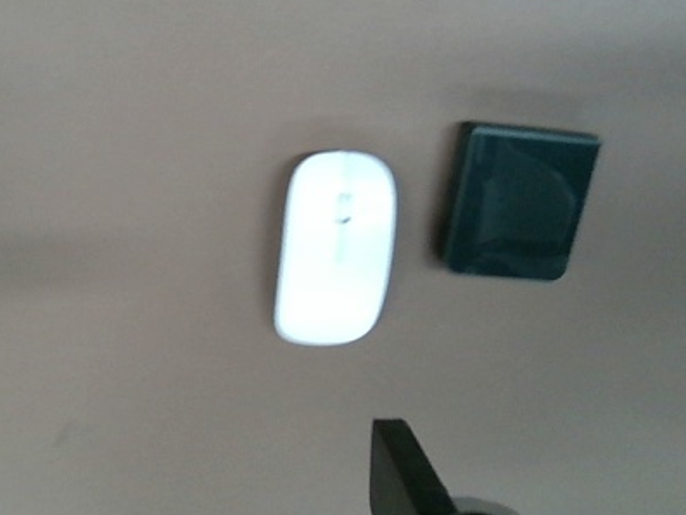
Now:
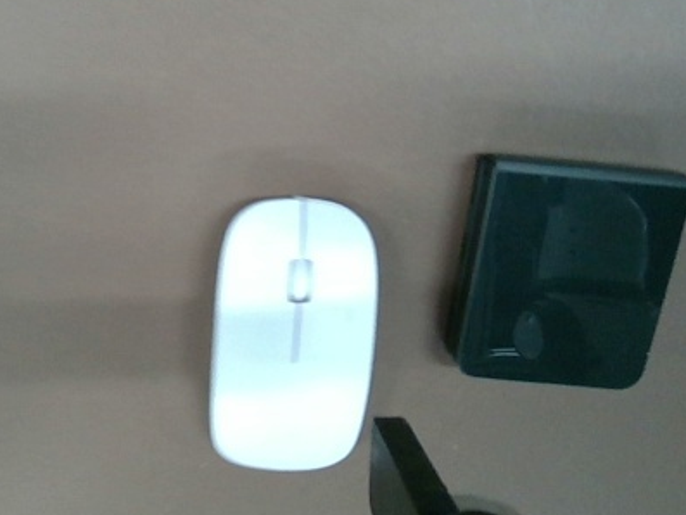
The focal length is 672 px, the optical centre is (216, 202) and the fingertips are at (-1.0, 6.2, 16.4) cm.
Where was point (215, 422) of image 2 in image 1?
[278, 311]
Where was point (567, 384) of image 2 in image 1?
[516, 279]
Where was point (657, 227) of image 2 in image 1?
[576, 172]
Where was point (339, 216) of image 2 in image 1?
[370, 164]
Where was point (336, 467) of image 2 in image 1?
[358, 343]
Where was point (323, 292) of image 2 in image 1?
[358, 217]
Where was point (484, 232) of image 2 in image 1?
[465, 178]
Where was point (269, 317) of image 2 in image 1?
[321, 234]
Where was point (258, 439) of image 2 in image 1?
[311, 319]
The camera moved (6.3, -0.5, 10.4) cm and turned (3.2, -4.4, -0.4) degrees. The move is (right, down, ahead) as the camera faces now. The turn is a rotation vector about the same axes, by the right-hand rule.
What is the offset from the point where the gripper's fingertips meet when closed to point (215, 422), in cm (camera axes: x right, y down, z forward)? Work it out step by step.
Same point in image 1: (278, 311)
Lens distortion: small
Without the rotation = (278, 311) rotated by (-3.2, 4.4, 0.4) degrees = (331, 352)
Disparity in x = 331 - 215 = 116 px
Pixels from centre = 331 - 216 = 115 px
Depth = (focal length * move right - pixels from centre * move ahead) / disparity = (672 * 6.3 - 115 * 10.4) / 116 = (4233.6 - 1196) / 116 = 3037.6 / 116 = 26.2 cm
Right of the camera = (x - centre x) * depth / focal length = (215 - 216) * 26.2 / 672 = 0.0 cm
Down from the camera = (y - centre y) * depth / focal length = (422 - 202) * 26.2 / 672 = 8.6 cm
From the fingertips = (right, down, depth) - fingertips = (0.0, 8.6, 26.2) - (-1.0, 6.2, 16.4) = (1.0, 2.4, 9.8) cm
Between the fingers? no
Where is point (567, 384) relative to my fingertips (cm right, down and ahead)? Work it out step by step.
Same point in image 1: (516, 279)
Lens distortion: small
Without the rotation = (516, 279) rotated by (-3.2, 4.4, 0.4) degrees = (582, 323)
Disparity in y = 323 - 384 = -61 px
Pixels from centre = 323 - 202 = 121 px
Depth = (focal length * move down - pixels from centre * move ahead) / disparity = (672 * (-0.5) - 121 * 10.4) / (-61) = (-336 - 1258.4) / (-61) = -1594.4 / (-61) = 26.1 cm
Right of the camera ≈ 13.7 cm
Down from the camera ≈ 7.2 cm
From the fingertips = (right, down, depth) - fingertips = (13.7, 7.2, 26.1) - (-1.0, 6.2, 16.4) = (14.7, 1.0, 9.7) cm
Between the fingers? no
